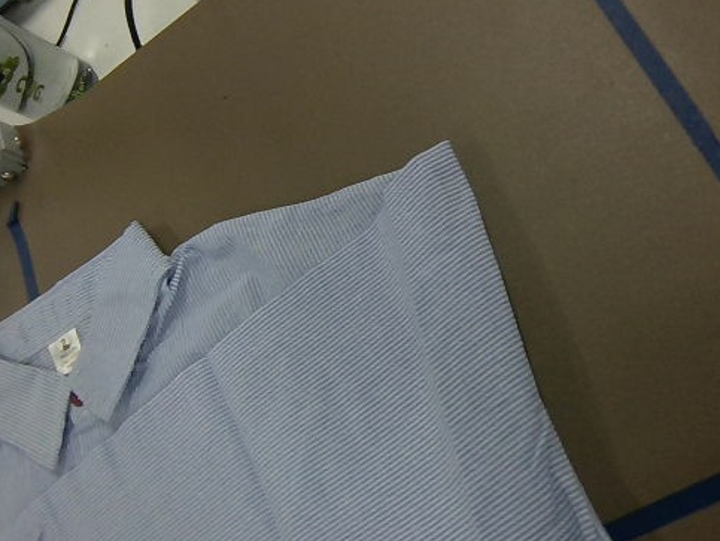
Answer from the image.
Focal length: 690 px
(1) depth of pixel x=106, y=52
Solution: 65.4 cm
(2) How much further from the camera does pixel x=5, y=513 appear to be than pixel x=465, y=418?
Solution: 13.4 cm
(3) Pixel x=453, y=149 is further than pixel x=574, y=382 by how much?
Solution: 5.4 cm
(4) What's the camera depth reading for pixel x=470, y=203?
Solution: 34.0 cm
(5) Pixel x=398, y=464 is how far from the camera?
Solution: 33.4 cm
